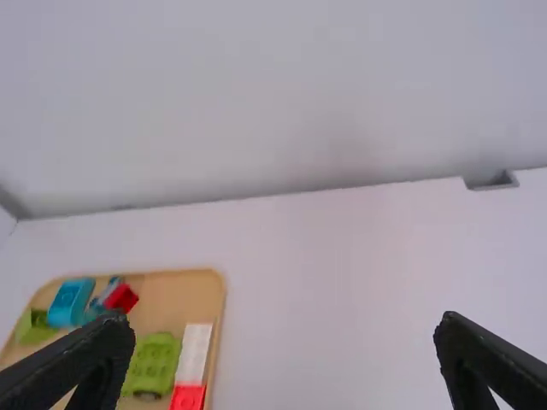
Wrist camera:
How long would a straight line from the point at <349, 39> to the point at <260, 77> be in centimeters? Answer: About 11.0 centimetres apart.
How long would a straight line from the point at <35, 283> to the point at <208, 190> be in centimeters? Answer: About 27.7 centimetres apart.
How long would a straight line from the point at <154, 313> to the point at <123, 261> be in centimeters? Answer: About 11.0 centimetres apart.
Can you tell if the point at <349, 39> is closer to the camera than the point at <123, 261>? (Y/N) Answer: Y
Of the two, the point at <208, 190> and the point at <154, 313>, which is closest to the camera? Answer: The point at <154, 313> is nearer.
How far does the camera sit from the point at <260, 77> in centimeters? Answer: It's about 40.0 centimetres away.
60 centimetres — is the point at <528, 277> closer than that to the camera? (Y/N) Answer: Y
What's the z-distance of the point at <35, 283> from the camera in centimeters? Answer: The point at <35, 283> sits about 46.9 centimetres away.
